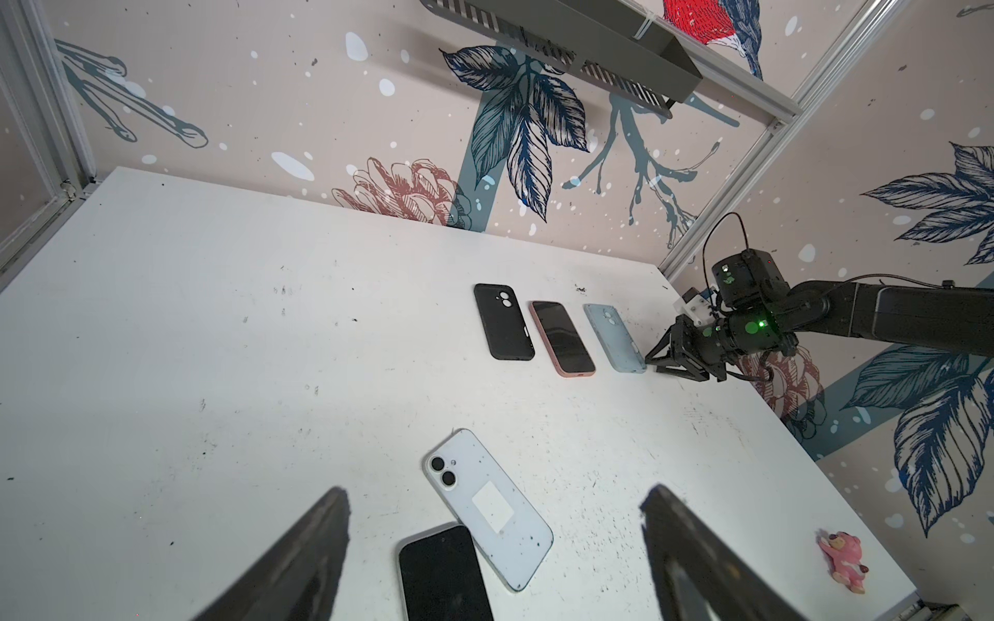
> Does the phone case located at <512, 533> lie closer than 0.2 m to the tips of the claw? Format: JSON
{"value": false}
